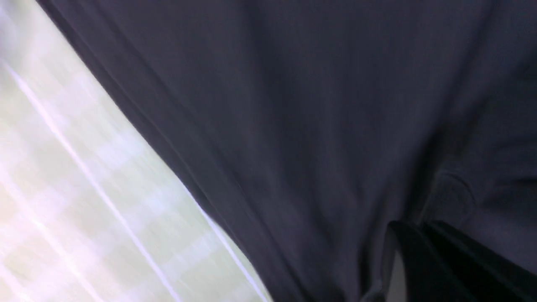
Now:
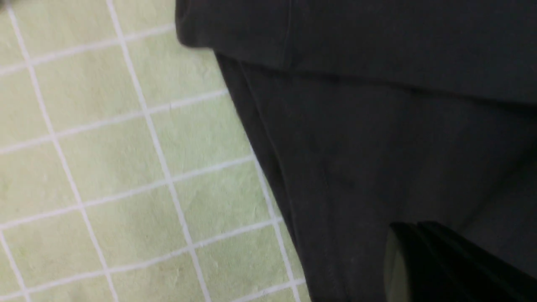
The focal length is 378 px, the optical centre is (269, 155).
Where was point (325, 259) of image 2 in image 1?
[266, 250]
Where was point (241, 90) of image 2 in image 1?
[154, 136]
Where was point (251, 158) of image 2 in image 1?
[179, 186]
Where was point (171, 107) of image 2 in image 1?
[107, 166]
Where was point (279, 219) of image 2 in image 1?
[218, 227]
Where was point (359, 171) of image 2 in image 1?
[268, 170]
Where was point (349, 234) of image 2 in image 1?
[278, 224]
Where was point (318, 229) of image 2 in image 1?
[251, 227]
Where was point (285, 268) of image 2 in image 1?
[236, 266]
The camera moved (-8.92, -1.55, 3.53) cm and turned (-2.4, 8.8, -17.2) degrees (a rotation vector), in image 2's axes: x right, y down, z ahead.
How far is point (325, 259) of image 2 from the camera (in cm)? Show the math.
Match in image 1: (266, 250)
Lens distortion: small
Without the rotation = (266, 250) rotated by (2.4, -8.8, 17.2) degrees = (183, 221)
Disparity in x = 183 - 325 = -142 px
Pixels from centre = 183 - 269 = -86 px
Depth = (focal length × move right - pixels from centre × move ahead) / disparity = (378 × (-8.92) - (-86) × 3.53) / (-142) = (-3371.76 - (-303.58)) / (-142) = -3068.18 / (-142) = 21.6 cm
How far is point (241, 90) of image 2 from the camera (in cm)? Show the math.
Match in image 1: (154, 136)
Lens distortion: small
Without the rotation = (154, 136) rotated by (2.4, -8.8, 17.2) degrees = (101, 74)
Disparity in x = 101 - 241 = -140 px
Pixels from centre = 101 - 269 = -168 px
Depth = (focal length × move right - pixels from centre × move ahead) / disparity = (378 × (-8.92) - (-168) × 3.53) / (-140) = (-3371.76 - (-593.04)) / (-140) = -2778.72 / (-140) = 19.8 cm
